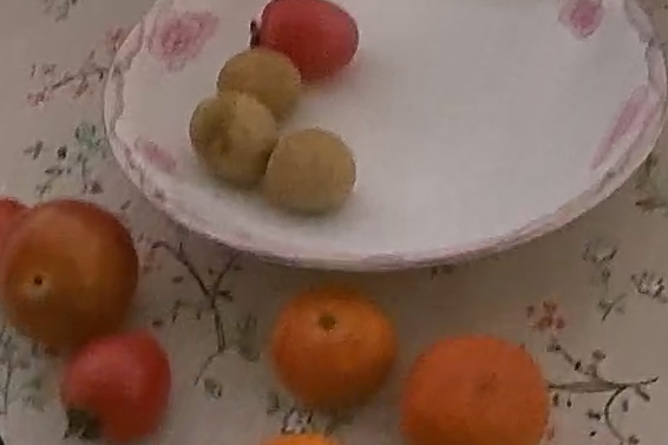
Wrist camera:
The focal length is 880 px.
**Cutting the photo along a vertical line between the orange at pixel [476, 404] and the cherry tomato at pixel [116, 388], which half, left or right, would the cherry tomato at pixel [116, 388] end up in?**
left

**From the camera's viewpoint, would 'go right of the orange at pixel [476, 404]' be a good hint for finding the cherry tomato at pixel [116, 388]?**
no

